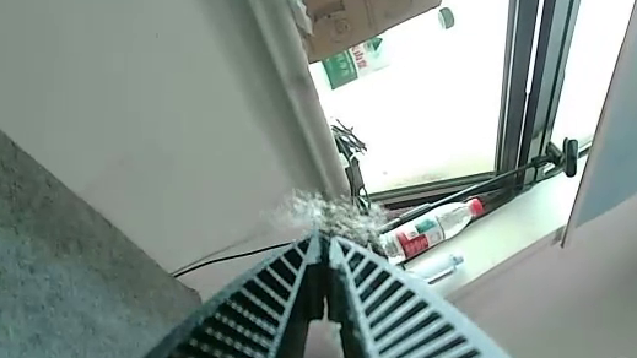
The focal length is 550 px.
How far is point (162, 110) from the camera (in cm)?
51.8
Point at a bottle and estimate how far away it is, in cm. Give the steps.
Position in the image: (442, 222)
Edges: (426, 214), (439, 241)
Apparent span = sqrt((439 - 426)^2 + (241 - 214)^2) = 30 px
Physical span ≈ 5.5 cm
Depth = focal length * physical span / apparent span = 550 * 5.5 / 30 = 100.8 cm
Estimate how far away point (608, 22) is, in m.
0.789
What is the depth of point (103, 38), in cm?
44.6
